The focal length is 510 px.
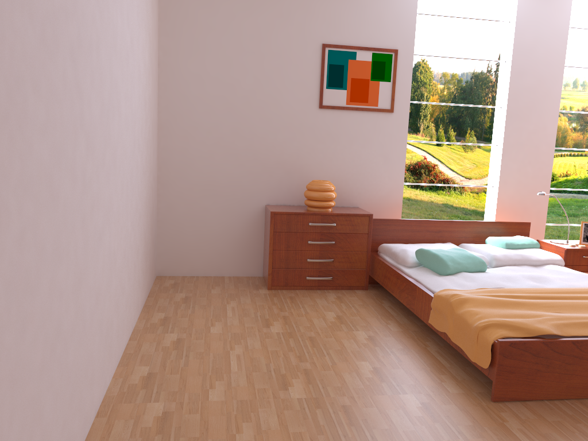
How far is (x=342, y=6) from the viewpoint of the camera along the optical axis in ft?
13.6

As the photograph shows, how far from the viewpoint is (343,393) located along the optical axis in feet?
7.73

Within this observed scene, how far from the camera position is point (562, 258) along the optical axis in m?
3.88

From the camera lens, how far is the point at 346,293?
13.1ft

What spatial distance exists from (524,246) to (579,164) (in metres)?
3.19

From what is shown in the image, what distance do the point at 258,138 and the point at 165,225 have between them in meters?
1.05

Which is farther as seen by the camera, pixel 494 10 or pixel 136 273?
pixel 494 10

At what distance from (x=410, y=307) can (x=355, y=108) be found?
179 centimetres

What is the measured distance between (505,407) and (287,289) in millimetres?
2000

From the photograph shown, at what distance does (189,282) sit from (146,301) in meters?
0.56

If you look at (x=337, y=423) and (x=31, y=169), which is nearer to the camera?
(x=31, y=169)

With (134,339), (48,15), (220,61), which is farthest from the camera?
(220,61)

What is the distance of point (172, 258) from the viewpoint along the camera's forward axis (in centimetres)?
423

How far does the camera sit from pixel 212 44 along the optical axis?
4026 mm

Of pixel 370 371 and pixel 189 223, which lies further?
pixel 189 223

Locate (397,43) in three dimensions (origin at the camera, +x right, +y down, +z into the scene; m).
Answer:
(0.86, -1.48, 4.25)

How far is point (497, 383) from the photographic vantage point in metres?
2.33

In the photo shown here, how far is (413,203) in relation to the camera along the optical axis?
6685 mm

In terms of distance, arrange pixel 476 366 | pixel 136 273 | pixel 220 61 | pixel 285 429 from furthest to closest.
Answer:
pixel 220 61, pixel 136 273, pixel 476 366, pixel 285 429

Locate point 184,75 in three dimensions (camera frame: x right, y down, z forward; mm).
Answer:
(-866, -1148, 4032)

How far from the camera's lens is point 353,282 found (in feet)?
13.4

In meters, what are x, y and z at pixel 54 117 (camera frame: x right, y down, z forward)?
(-0.69, -0.30, 1.46)

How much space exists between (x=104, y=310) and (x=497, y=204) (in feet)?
11.9
